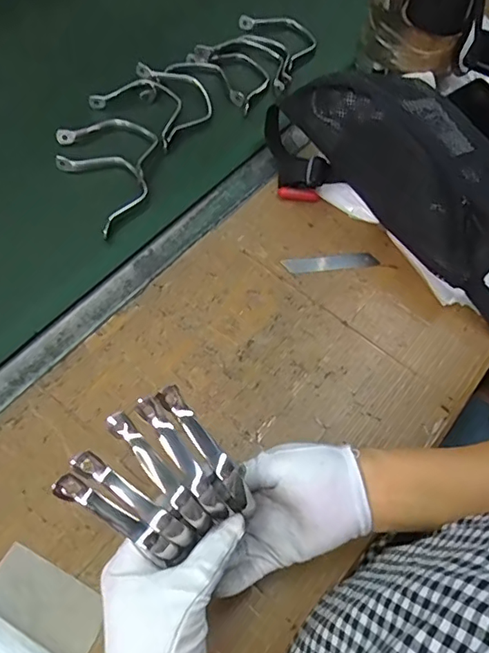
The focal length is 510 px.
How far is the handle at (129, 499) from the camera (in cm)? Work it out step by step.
Opposite edges: (75, 456), (192, 542)
True size ≈ 9.1 cm
Apparent size = √((192 − 75)² + (542 − 456)²) = 145 px
Depth = focal length × true size ÷ apparent size = 510 × 9.1 ÷ 145 = 32.0 cm
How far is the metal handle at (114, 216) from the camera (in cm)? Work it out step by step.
Opposite edges: (55, 156), (108, 236)
True size ≈ 11.0 cm
Apparent size = √((108 − 55)² + (236 − 156)²) = 96 px
Depth = focal length × true size ÷ apparent size = 510 × 11.0 ÷ 96 = 58.4 cm
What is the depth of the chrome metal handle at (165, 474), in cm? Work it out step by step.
Opposite edges: (111, 415), (208, 531)
True size ≈ 9.7 cm
Apparent size = √((208 − 111)² + (531 − 415)²) = 151 px
Depth = focal length × true size ÷ apparent size = 510 × 9.7 ÷ 151 = 32.8 cm
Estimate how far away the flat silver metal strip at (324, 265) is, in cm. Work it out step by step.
Opposite edges: (284, 267), (376, 258)
True size ≈ 10.0 cm
Apparent size = √((376 − 284)² + (267 − 258)²) = 92 px
Depth = focal length × true size ÷ apparent size = 510 × 10.0 ÷ 92 = 55.4 cm
